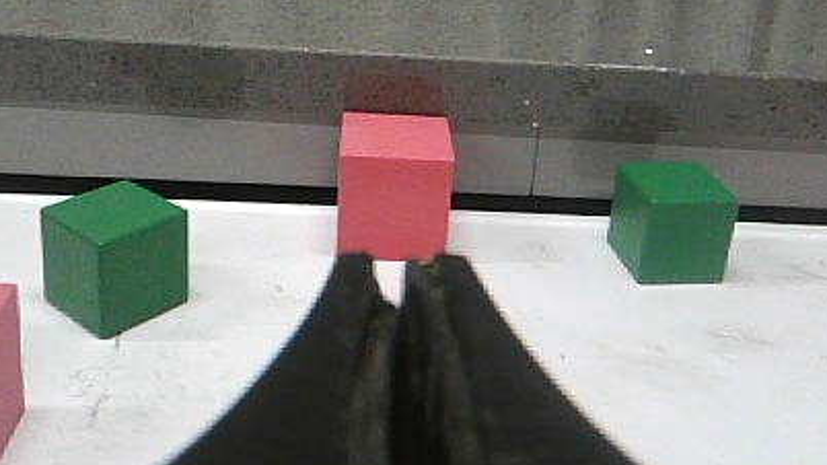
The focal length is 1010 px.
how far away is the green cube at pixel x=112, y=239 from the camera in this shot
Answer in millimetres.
443 mm
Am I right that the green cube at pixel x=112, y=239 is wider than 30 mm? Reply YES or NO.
YES
